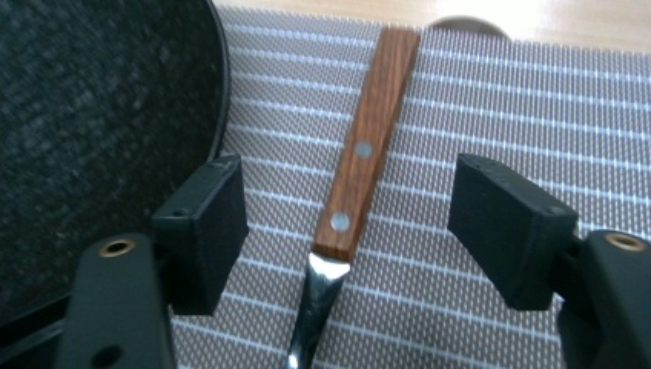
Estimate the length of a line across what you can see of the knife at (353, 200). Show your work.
Actual size ≈ 1.3 cm
Edges: (330, 193), (368, 205)
Size in pixels = √((368 - 330)² + (205 - 193)²) = 40 px
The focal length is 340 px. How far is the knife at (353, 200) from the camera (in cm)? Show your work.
Distance = focal length · actual size / size in pixels = 340 · 1.3 / 40 = 11.1 cm
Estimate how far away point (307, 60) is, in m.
0.148
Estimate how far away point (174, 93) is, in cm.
12.7
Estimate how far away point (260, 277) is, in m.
0.118
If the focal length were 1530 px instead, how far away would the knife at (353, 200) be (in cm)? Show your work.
Distance = focal length · actual size / size in pixels = 1530 · 1.3 / 40 = 49.7 cm
